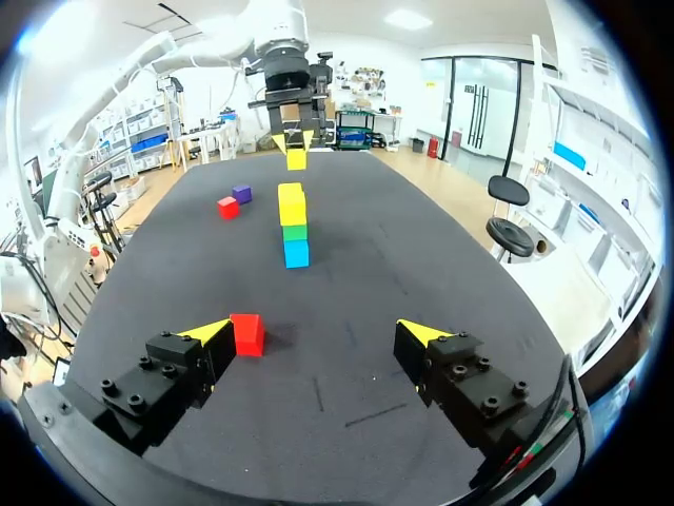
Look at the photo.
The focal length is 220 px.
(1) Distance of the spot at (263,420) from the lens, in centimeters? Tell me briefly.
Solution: Seen from the camera, the spot at (263,420) lies at a depth of 13.9 cm.
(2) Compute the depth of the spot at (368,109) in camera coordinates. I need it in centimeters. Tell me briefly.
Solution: The spot at (368,109) lies at roughly 397.8 cm from the camera.
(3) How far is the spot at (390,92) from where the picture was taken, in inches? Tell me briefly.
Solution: Looking through the camera, the spot at (390,92) is about 150.4 in away.
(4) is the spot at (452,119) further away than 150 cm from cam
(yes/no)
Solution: yes
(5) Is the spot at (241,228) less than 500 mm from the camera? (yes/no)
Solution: yes
